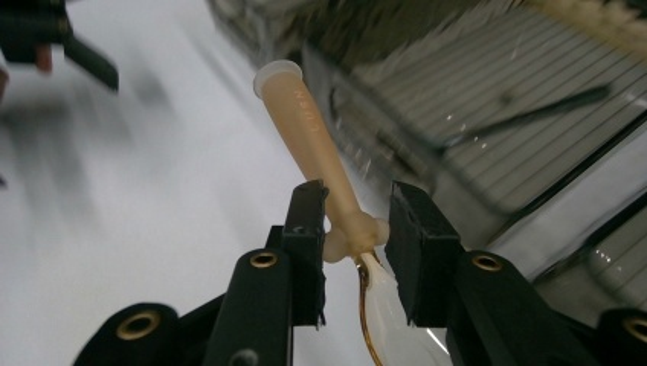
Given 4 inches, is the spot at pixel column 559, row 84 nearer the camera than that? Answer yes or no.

No

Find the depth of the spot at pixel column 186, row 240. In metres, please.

About 0.212 metres from the camera.

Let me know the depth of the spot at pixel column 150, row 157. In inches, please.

Roughly 9.9 inches from the viewpoint.

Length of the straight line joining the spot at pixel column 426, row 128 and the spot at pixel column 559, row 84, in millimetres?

Best guess: 112 millimetres.

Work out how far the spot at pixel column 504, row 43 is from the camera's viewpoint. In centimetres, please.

Roughly 28.3 centimetres from the viewpoint.

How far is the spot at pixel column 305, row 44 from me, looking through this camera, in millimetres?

Close to 187 millimetres.

